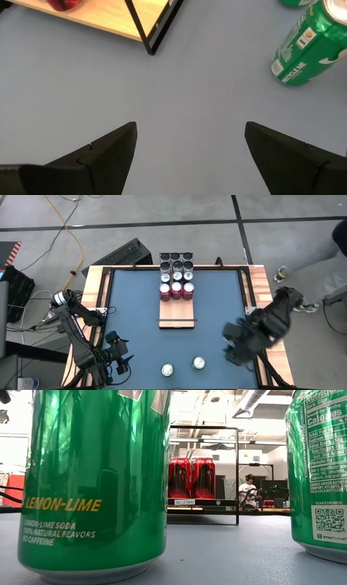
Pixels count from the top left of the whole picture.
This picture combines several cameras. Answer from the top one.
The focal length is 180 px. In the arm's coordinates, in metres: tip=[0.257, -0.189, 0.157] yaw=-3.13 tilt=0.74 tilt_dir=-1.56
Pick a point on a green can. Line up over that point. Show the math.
Green can: at (303, 48)
Where the gripper would land: (182, 153)
Offset right in the image ≈ 0.136 m
Offset up in the image ≈ 0.103 m
Image right, in the arm's axes = (cos(yaw), sin(yaw)) = (cos(-3.13), sin(-3.13)) = (-1.000, -0.012)
Image up, in the arm's axes = (-sin(yaw), cos(yaw)) = (0.012, -1.000)
Move = offset right × image right + offset up × image up = 0.136 × (-1.000, -0.012) + 0.103 × (0.012, -1.000) = (-0.135, -0.105) m
Target = tip + move = (0.257, -0.189) + (-0.135, -0.105) = (0.122, -0.294) m
Distance to move = √((-0.135)² + (-0.105)²) = 0.171 m
Lined up before the move (within 0.02 m)? 0.171 ≥ 0.02, so no
